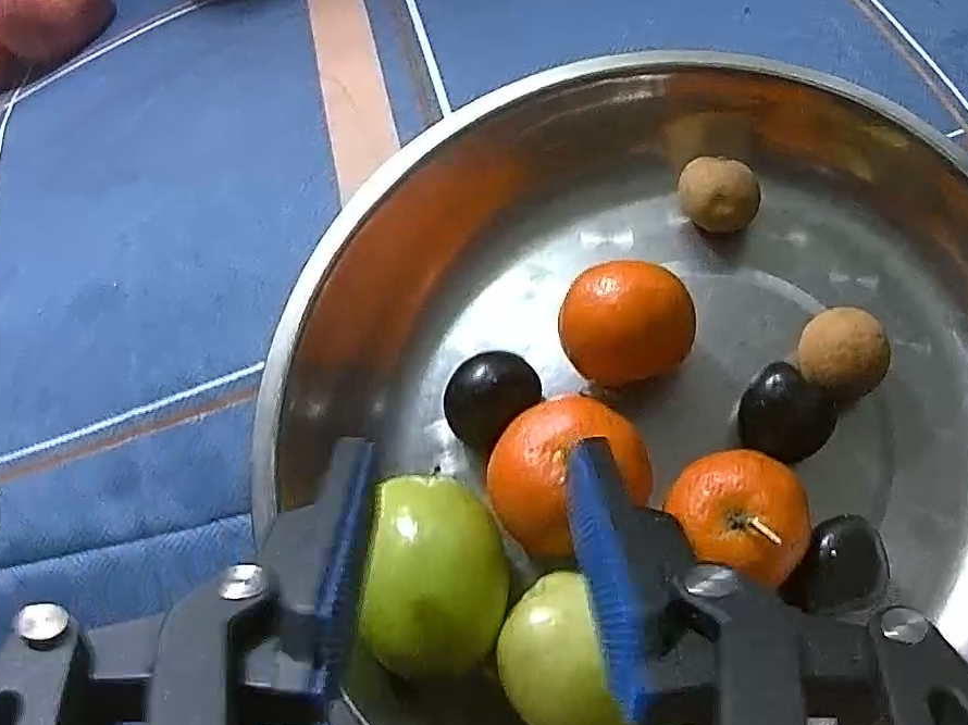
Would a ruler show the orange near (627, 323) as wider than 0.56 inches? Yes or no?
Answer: Yes.
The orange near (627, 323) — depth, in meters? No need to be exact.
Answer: Estimated at 0.16 meters.
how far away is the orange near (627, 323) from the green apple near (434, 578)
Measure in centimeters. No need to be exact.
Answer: roughly 8 centimeters
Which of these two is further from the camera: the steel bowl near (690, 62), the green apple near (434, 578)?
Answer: That's the steel bowl.
